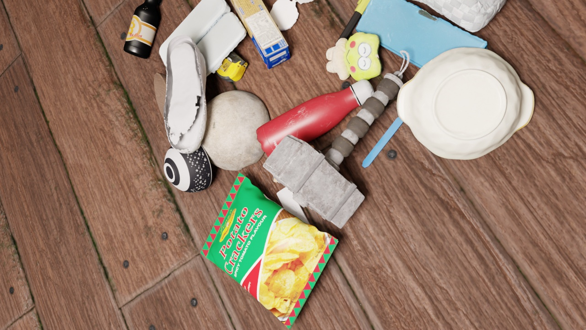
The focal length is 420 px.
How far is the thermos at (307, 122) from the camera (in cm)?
81.4
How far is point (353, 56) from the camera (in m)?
0.785
